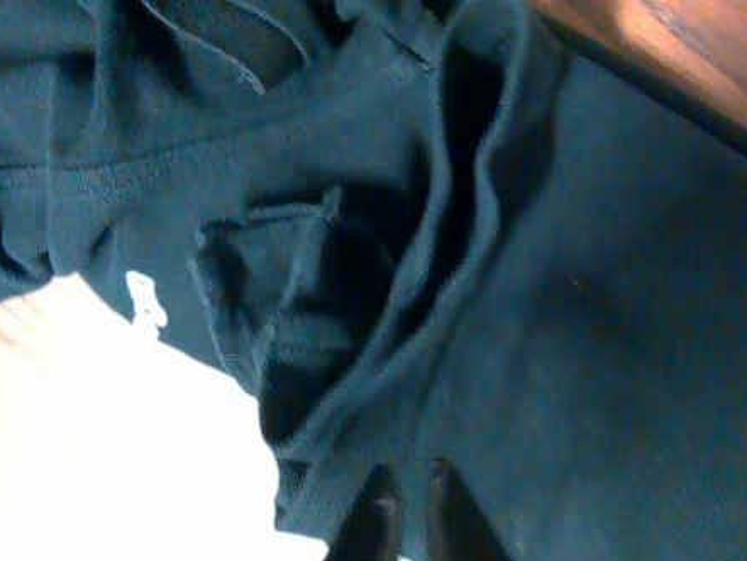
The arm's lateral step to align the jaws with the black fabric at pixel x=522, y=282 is 0.033 metres right.
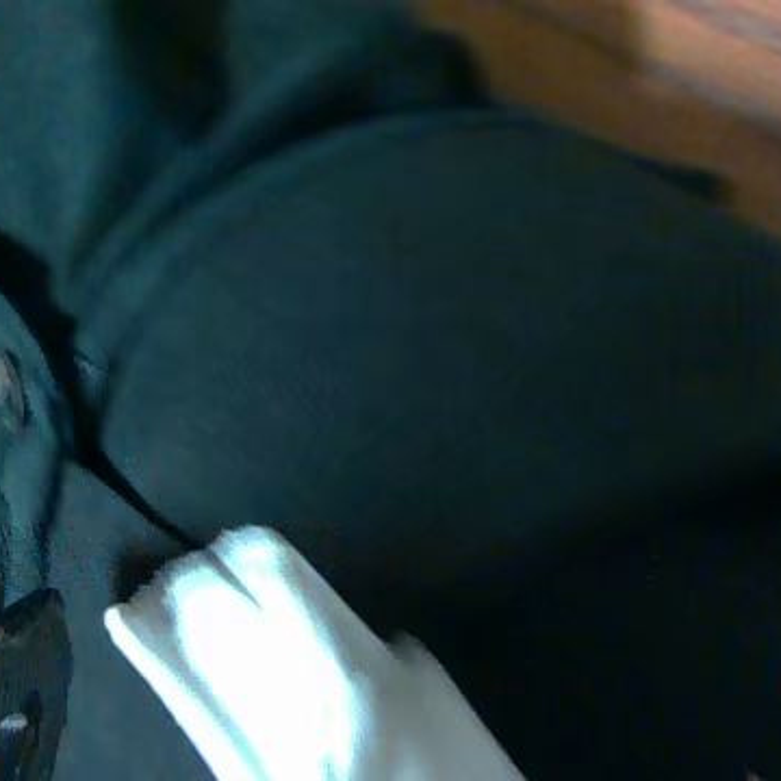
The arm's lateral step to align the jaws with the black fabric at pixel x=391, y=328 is 0.006 metres right.
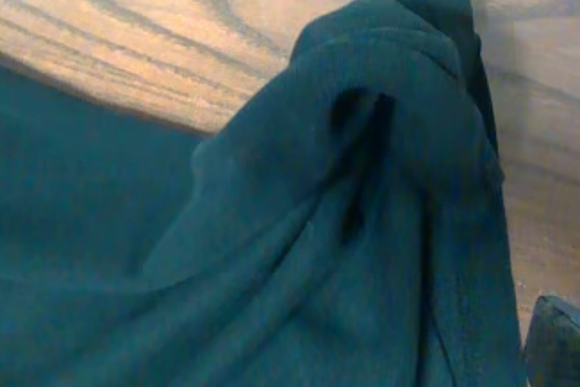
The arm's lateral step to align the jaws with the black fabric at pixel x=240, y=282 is 0.005 metres left.
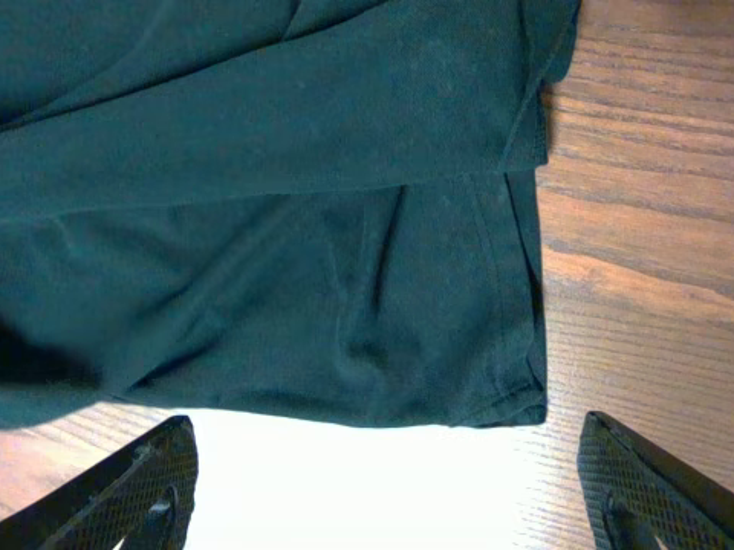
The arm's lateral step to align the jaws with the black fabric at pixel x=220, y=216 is 0.089 metres left.
